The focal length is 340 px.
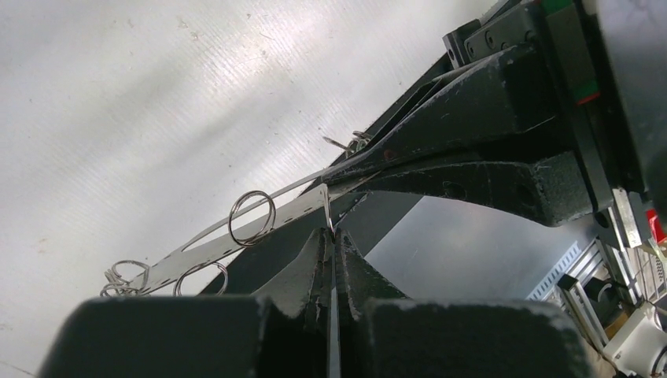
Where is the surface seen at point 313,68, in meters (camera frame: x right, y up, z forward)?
(-0.027, 0.134, 0.368)

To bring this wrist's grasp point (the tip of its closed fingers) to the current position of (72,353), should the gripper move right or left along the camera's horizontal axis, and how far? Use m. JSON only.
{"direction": "left", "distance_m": 0.022}

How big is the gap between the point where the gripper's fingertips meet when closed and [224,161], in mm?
242

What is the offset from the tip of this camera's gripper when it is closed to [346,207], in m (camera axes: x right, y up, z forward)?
(0.011, 0.000, 0.277)

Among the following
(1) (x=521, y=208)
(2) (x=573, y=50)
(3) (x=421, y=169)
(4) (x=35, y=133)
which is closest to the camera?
(2) (x=573, y=50)

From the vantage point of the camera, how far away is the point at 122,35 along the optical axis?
0.966 feet

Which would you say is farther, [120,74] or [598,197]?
[120,74]

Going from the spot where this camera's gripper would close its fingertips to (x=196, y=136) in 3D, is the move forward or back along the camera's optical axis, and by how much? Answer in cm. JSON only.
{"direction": "forward", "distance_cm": 18.9}

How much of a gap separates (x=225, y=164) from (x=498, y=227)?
0.432 m

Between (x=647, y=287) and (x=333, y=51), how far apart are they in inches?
34.33

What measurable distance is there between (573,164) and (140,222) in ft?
1.180

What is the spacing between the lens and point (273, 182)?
1.251 ft

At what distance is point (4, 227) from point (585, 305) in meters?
0.897

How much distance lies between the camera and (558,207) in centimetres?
9.6

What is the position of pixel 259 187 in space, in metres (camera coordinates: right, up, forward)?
(-0.087, 0.006, 0.376)

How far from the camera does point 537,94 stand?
0.287ft

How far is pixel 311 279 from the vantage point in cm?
8.7

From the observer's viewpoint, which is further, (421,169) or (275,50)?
(275,50)

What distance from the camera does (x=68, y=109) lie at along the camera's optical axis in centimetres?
29.2

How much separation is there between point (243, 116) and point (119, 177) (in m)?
0.131

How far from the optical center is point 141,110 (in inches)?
12.37

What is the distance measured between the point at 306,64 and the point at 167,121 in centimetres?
15.2

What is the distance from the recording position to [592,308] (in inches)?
27.46

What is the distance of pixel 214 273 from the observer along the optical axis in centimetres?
38.2

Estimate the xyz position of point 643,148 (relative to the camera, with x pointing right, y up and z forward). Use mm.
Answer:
(78, 11, 86)

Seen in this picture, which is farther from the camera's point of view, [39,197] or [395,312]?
[39,197]

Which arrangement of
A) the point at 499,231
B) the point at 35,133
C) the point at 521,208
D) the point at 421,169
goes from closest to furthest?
the point at 521,208, the point at 421,169, the point at 35,133, the point at 499,231
